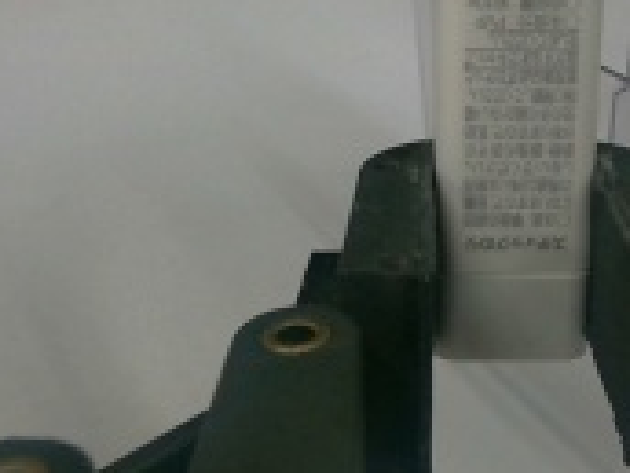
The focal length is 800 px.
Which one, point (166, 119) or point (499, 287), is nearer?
point (499, 287)

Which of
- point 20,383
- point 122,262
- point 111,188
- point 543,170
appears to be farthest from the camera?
point 111,188

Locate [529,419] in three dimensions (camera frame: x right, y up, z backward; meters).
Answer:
(0.058, -0.049, -0.213)

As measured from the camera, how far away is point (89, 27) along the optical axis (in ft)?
1.38

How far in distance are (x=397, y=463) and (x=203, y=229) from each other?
222mm

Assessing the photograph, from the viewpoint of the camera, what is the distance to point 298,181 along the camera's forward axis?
30.4 centimetres

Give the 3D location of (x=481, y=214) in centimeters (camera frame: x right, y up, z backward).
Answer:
(1.9, 0.2, -8.7)

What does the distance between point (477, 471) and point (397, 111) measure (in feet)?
0.54

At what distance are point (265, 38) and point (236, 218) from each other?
0.13 m

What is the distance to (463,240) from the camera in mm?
88

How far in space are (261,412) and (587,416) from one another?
0.17 m

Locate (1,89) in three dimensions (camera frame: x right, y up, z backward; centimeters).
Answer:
(-14.1, 6.8, -38.5)

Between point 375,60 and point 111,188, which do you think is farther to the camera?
point 375,60

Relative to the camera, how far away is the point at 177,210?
302 mm

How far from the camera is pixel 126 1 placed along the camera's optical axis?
43.9 cm

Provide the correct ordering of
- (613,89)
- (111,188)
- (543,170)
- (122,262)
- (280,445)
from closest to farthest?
(280,445) → (543,170) → (613,89) → (122,262) → (111,188)

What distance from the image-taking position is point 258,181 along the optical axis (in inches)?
12.13

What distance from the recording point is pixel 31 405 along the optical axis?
24.8cm

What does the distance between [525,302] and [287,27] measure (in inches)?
12.86

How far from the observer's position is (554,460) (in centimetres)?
20.4

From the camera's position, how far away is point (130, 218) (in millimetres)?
304

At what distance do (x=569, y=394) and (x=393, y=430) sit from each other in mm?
156

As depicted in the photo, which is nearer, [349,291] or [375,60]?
[349,291]
